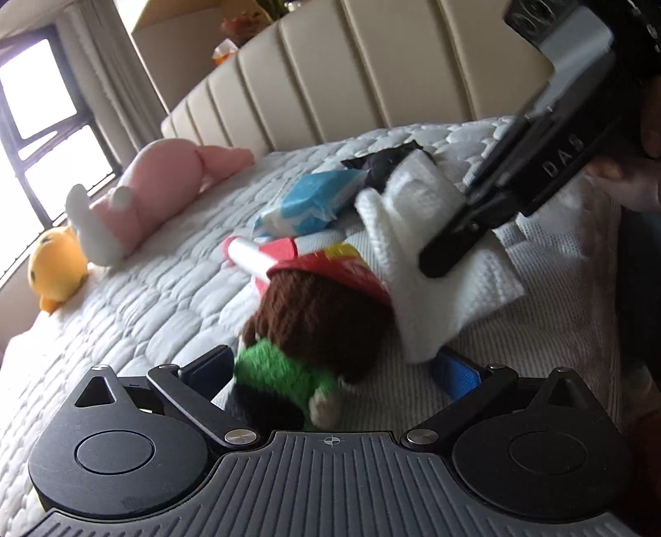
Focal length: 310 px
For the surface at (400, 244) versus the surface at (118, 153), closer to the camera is the surface at (400, 244).
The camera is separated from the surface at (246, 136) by 832 millimeters.
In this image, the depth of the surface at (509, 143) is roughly 135 millimeters.
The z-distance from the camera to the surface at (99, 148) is 1548 millimeters.
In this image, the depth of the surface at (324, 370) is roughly 120 millimeters.
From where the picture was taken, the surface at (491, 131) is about 350 millimeters away.
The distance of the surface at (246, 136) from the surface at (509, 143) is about 846 millimeters.
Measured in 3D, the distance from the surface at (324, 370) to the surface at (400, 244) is 70 millimeters.
